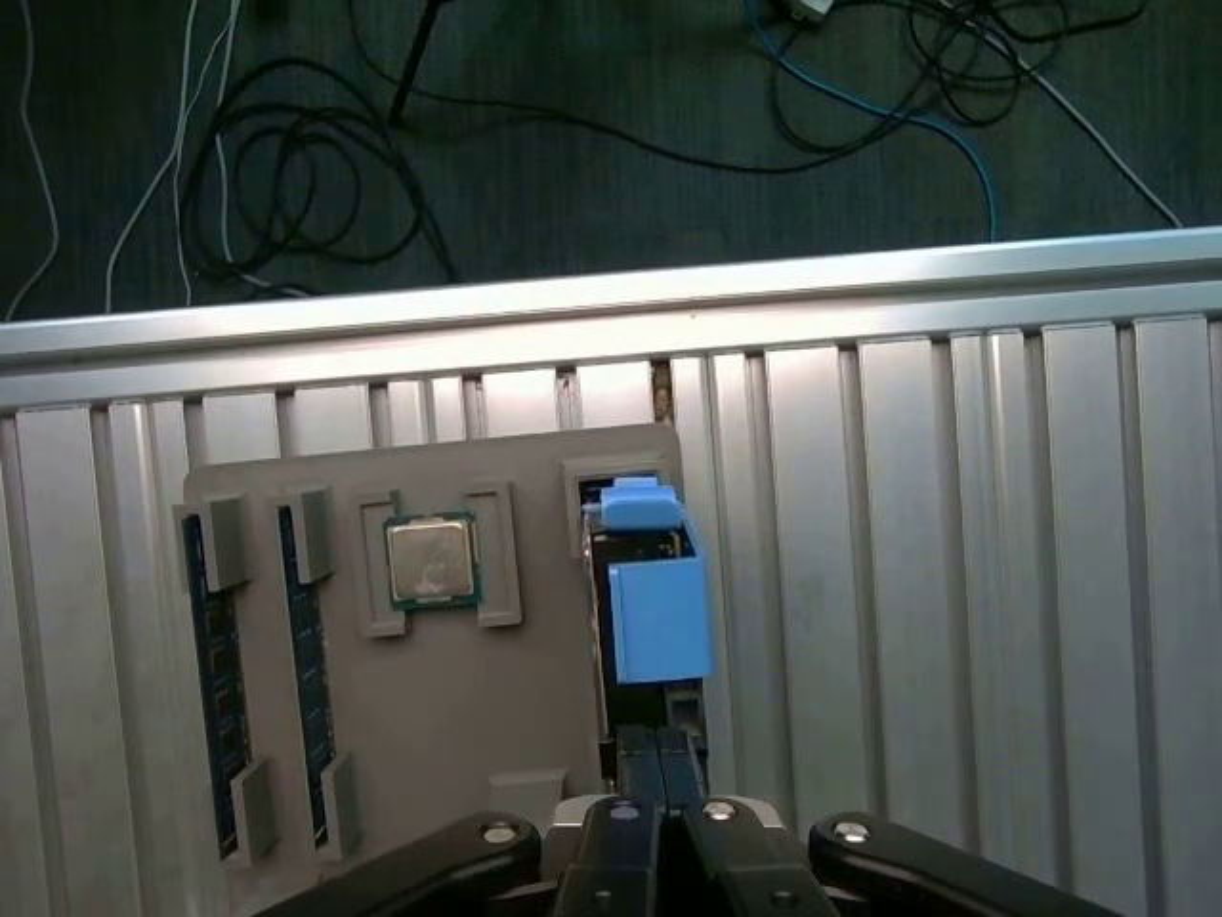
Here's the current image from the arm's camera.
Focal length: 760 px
the processor chip at (430, 549) aperture needed: 3.4 centimetres
